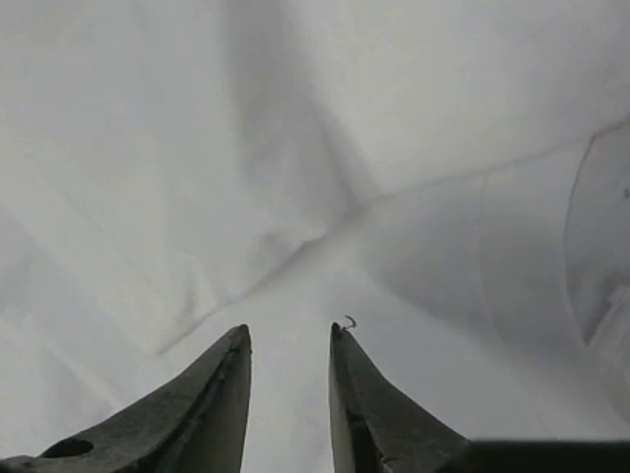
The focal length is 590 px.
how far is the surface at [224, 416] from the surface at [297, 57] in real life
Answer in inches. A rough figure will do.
Looks like 4 in.
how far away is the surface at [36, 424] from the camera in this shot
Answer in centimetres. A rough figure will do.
Its depth is about 26 cm.
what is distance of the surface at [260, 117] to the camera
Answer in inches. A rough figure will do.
It's roughly 7 in from the lens.
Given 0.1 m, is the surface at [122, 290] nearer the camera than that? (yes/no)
no
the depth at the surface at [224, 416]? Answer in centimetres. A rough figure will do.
Depth: 11 cm.
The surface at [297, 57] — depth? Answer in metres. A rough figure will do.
It's roughly 0.16 m from the lens.
